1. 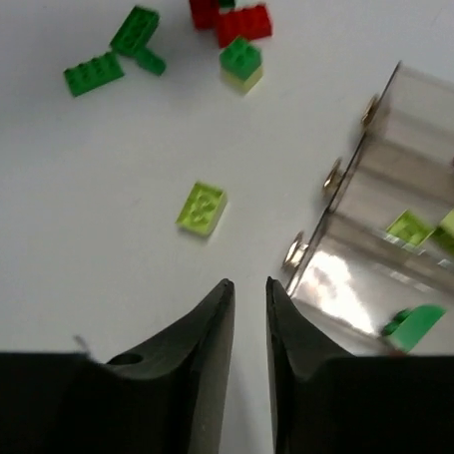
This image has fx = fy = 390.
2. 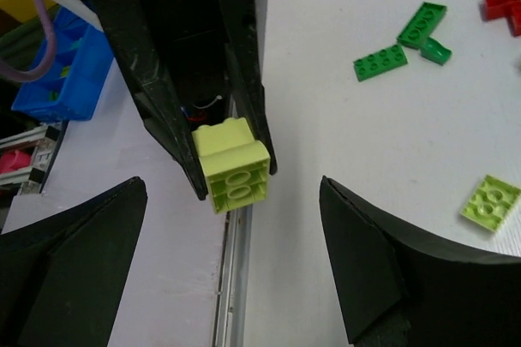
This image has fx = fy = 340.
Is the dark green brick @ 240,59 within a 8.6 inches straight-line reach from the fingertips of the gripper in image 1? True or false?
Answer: False.
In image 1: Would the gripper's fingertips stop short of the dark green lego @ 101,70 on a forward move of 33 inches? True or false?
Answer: False.
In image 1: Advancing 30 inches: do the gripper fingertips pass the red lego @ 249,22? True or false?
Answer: True.
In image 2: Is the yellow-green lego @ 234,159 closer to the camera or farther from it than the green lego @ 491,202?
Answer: Closer.
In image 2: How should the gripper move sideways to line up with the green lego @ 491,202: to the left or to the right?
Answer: Right.
